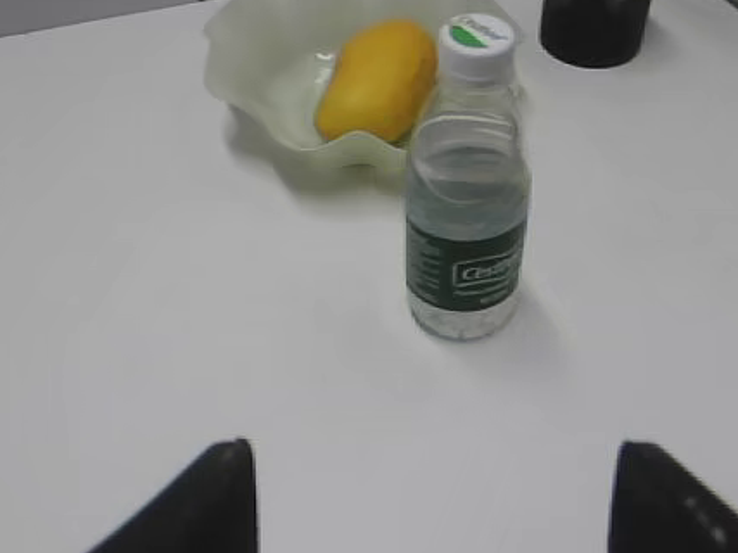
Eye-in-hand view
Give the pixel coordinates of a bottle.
(465, 203)
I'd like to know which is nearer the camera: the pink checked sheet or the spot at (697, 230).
No pink checked sheet in view
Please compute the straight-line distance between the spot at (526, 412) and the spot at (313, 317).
124 millimeters
